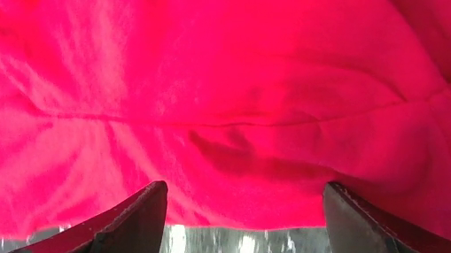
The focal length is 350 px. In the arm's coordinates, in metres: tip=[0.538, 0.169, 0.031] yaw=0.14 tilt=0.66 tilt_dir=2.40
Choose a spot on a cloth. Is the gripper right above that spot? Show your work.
Cloth: pixel (247, 68)
Spot straight below the gripper: (249, 183)
Gap right in the picture ≈ -0.003 m
Gap up in the picture ≈ 0.050 m
Picture right, in the arm's axes = (cos(yaw), sin(yaw)) = (cos(0.14), sin(0.14)) = (0.990, 0.140)
Picture up, in the arm's axes = (-sin(yaw), cos(yaw)) = (-0.140, 0.990)
Move = gap right · picture right + gap up · picture up = -0.003 · (0.990, 0.140) + 0.050 · (-0.140, 0.990) = (-0.010, 0.049) m
Goal = tip + move = (0.538, 0.169) + (-0.010, 0.049) = (0.528, 0.218) m
Distance to move = √((-0.010)² + 0.049²) = 0.050 m
Lined up (within 0.02 m)? 0.050 ≥ 0.02, so no
